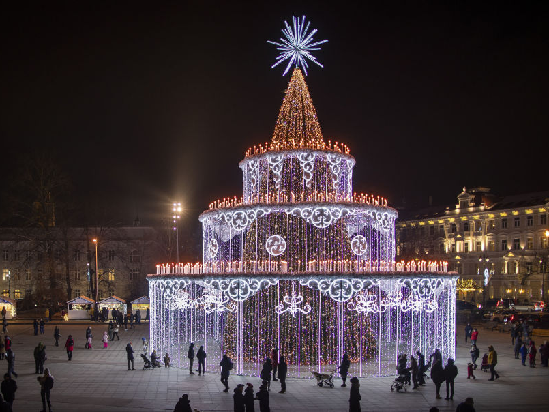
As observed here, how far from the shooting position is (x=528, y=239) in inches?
2785

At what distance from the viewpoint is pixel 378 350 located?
22.7 metres

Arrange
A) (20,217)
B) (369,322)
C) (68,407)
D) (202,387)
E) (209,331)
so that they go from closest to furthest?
(68,407) < (202,387) < (369,322) < (209,331) < (20,217)

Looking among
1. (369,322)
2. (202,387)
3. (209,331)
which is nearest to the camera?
(202,387)

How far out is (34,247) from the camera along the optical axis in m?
54.8

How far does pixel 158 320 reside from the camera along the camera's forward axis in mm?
25999

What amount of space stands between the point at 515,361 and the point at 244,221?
13723 mm

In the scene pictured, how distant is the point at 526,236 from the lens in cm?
7093

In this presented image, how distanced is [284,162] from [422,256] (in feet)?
161

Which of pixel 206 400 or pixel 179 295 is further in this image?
pixel 179 295

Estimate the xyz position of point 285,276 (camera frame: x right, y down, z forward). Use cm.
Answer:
(38, 248, 2143)

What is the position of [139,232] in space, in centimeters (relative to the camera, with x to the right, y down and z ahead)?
(-1650, 329, 7396)

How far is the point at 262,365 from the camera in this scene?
2287 centimetres

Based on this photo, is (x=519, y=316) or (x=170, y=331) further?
(x=519, y=316)

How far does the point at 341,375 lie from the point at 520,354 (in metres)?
13.1

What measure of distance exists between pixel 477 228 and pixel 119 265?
4431cm

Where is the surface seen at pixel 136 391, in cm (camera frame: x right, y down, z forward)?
(-443, 595, 1937)

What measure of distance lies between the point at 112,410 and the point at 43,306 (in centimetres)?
4150

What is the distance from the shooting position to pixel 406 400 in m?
18.4

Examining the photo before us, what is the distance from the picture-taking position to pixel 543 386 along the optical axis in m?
21.0

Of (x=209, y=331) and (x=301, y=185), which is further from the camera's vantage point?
(x=209, y=331)

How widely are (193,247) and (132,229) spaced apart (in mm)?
9159

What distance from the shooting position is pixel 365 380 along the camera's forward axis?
2148 cm
